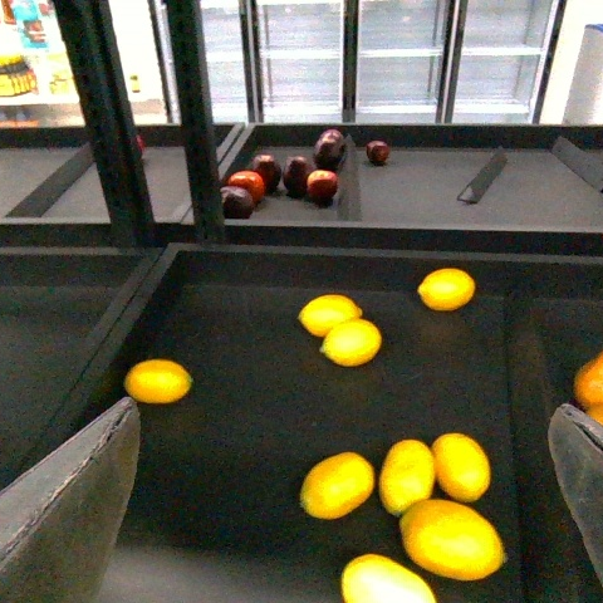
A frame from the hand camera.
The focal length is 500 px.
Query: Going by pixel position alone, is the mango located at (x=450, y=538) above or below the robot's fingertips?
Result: Below.
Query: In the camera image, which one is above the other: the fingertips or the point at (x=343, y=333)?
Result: The point at (x=343, y=333).
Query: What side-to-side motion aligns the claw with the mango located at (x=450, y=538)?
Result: 12.4 cm to the right.
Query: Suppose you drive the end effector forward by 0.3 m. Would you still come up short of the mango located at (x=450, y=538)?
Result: No.
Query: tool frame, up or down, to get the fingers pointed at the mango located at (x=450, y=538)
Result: Down.
